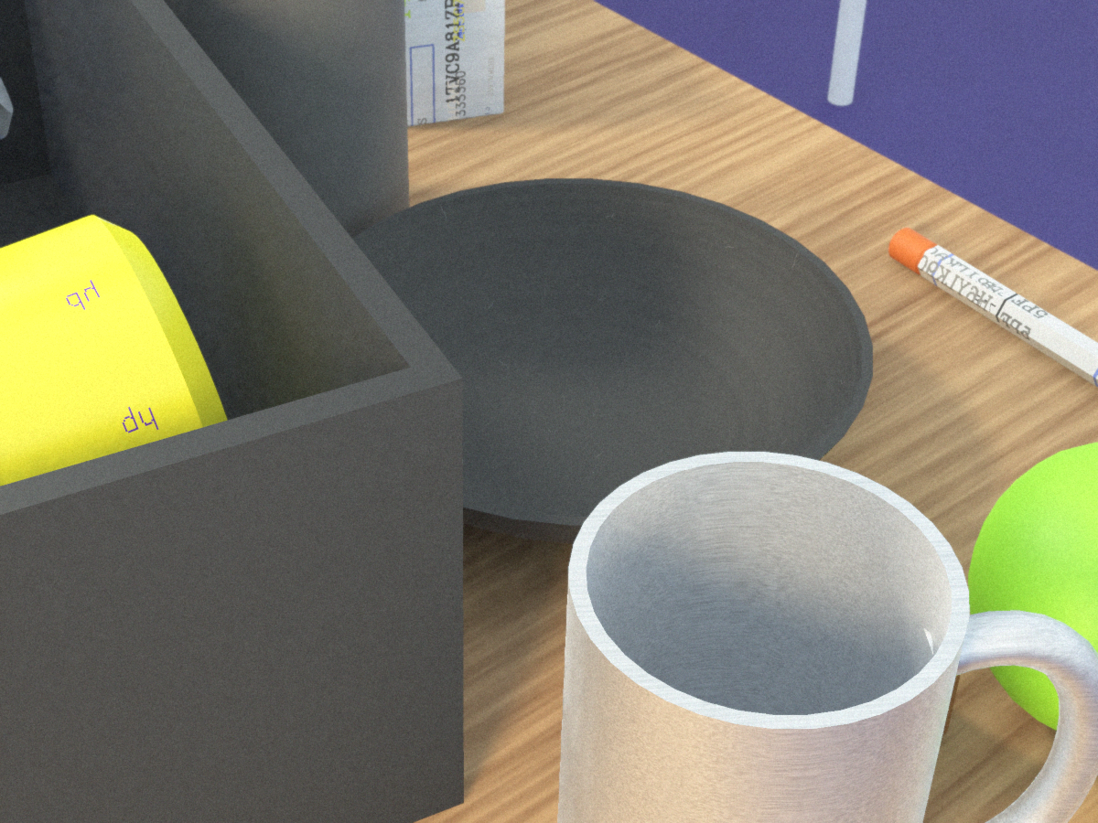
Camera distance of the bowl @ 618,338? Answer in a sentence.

That's 22.1 in.

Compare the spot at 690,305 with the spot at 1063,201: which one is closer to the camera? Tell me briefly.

The spot at 690,305.

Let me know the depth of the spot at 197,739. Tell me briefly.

14.8 in from the camera.

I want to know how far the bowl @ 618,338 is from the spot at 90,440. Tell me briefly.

Roughly 8.6 in in a straight line.

